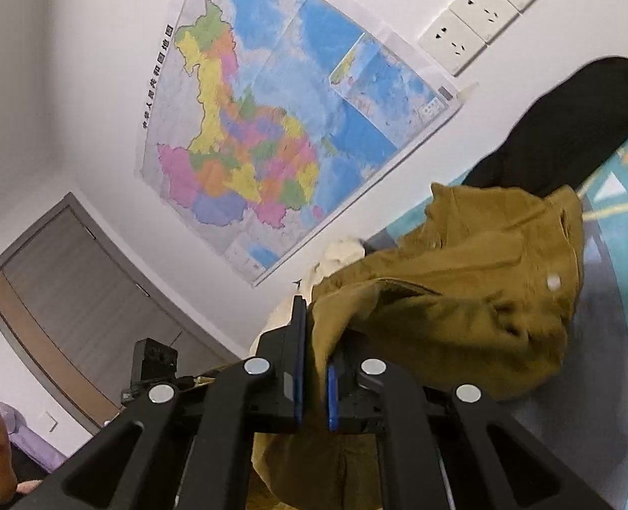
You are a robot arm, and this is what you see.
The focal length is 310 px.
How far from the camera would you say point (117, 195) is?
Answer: about 1381 mm
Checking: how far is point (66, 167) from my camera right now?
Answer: about 1623 mm
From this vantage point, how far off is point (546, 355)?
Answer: about 197 mm
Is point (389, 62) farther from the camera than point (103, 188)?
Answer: no
